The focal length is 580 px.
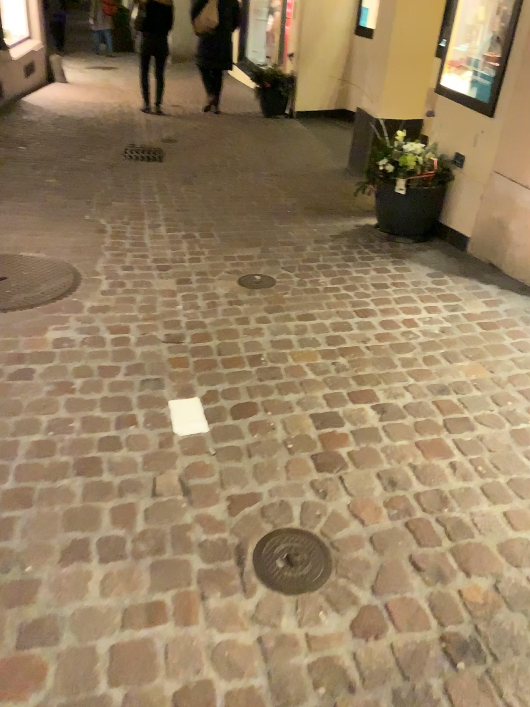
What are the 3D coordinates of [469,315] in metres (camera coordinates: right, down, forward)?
(0.99, -0.15, 2.81)

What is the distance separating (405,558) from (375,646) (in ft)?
0.91

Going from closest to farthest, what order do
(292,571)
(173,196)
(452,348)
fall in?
(292,571), (452,348), (173,196)

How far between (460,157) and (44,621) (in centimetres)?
325

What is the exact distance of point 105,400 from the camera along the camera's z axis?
2.09 meters

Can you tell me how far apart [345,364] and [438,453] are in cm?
60

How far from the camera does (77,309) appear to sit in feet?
8.89

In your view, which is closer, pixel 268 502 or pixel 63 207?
pixel 268 502

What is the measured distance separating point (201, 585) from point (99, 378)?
1.01m

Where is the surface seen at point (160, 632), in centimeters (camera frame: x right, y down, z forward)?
(-23, 65, 132)

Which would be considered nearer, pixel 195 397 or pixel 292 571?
pixel 292 571

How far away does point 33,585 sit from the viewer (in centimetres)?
141

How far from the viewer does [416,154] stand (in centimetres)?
359

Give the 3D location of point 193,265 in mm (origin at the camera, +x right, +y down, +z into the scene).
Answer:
(-397, -453, 3285)

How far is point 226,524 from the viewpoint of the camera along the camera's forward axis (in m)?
1.62

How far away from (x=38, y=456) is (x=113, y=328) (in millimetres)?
862

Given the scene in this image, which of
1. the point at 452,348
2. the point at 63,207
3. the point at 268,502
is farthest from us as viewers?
the point at 63,207

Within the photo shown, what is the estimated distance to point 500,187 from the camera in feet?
10.6

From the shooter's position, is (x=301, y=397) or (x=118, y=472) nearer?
(x=118, y=472)

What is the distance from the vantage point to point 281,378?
226 cm

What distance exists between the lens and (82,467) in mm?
1774

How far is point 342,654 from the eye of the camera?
4.22ft

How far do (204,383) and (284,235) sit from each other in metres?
1.84
